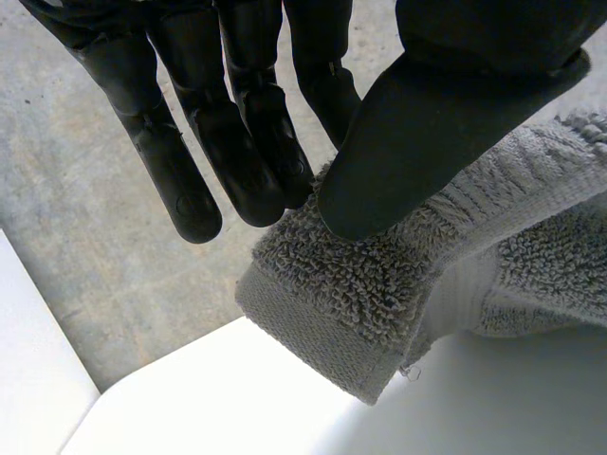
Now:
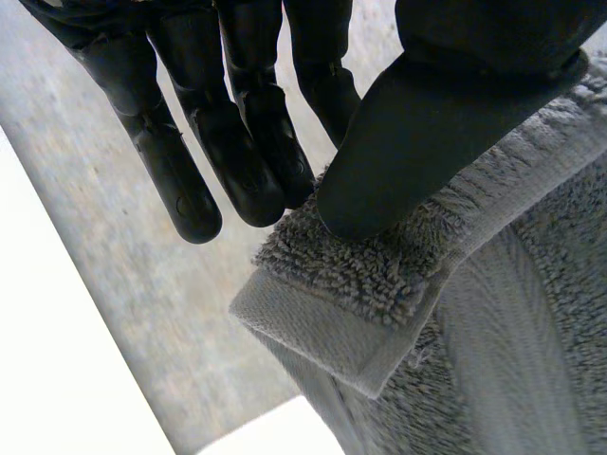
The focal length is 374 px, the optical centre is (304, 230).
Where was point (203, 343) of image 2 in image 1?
[125, 259]
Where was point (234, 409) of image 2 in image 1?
[162, 334]
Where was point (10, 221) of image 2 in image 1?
out of view
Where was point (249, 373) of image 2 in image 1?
[179, 295]
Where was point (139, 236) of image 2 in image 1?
[47, 132]
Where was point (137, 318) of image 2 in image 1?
[45, 228]
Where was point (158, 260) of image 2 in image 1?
[71, 161]
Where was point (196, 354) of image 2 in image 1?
[117, 271]
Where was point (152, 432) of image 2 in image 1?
[61, 354]
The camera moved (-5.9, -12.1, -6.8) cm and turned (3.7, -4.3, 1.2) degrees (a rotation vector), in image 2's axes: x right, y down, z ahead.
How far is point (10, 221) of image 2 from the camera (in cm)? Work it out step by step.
In image 1: out of view, so can't triangulate
Depth ≈ 60.6 cm
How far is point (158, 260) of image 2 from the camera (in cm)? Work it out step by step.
In image 1: (71, 161)
Lens distortion: small
With the camera's turn undone = (71, 161) rotated by (-3.7, 4.3, -1.2) degrees = (109, 192)
Parallax in y = 192 - 260 = -68 px
Pixels from centre = 192 - 230 = -38 px
Depth = (focal length × move down - pixels from centre × move ahead) / parallax = (374 × (-12.1) - (-38) × (-6.8)) / (-68) = (-4525.4 - 258.4) / (-68) = -4783.8 / (-68) = 70.4 cm
